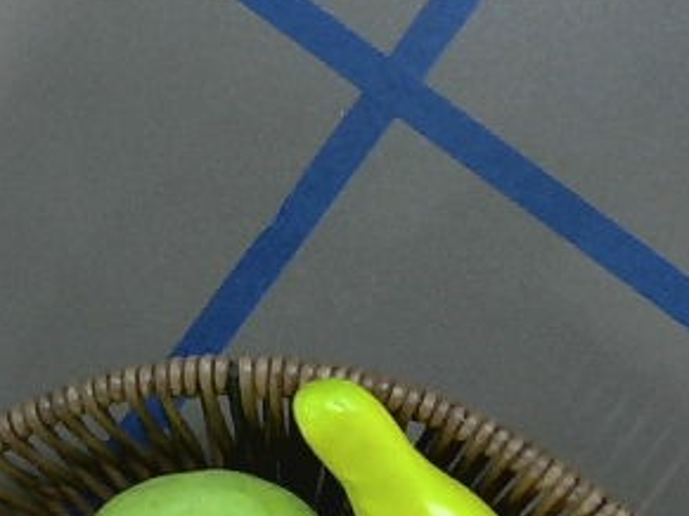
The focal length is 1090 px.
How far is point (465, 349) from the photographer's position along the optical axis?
0.880 feet

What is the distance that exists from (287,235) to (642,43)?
9.5 cm

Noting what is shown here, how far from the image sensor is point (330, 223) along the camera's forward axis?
269mm

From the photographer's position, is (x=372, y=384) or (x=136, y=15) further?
(x=136, y=15)

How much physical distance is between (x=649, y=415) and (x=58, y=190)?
0.155 meters

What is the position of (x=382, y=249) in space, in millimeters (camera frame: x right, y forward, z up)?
(9, 269, 2)

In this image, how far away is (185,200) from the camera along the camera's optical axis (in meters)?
0.270

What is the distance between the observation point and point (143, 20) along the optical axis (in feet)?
0.888

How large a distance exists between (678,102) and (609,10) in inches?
1.07

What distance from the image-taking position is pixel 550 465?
0.738 ft

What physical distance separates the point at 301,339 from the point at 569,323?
0.213 feet

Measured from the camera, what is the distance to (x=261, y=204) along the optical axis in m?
0.269

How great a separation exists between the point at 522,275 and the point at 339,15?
7.7 centimetres

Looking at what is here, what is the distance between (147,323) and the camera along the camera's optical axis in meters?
0.269

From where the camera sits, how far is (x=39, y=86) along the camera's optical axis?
271mm

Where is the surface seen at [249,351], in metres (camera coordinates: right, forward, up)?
(-0.023, 0.269, -0.023)

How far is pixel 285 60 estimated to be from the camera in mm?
270

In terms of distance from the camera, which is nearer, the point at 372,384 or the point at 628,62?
the point at 372,384

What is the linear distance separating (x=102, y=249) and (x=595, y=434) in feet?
0.424

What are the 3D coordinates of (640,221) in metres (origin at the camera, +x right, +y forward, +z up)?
(0.070, 0.268, 0.008)
